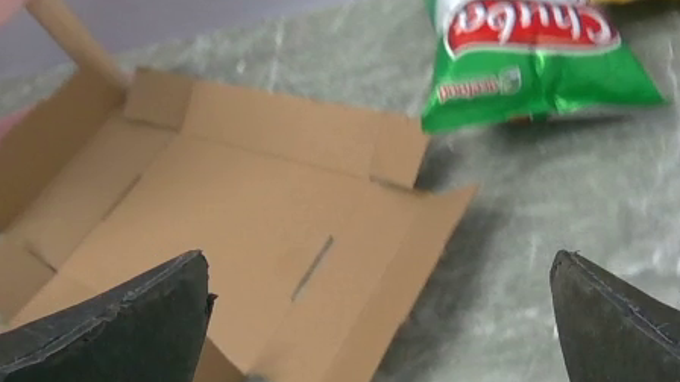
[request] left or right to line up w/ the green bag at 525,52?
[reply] right
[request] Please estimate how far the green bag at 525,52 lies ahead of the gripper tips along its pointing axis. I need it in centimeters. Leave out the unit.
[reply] 26.3
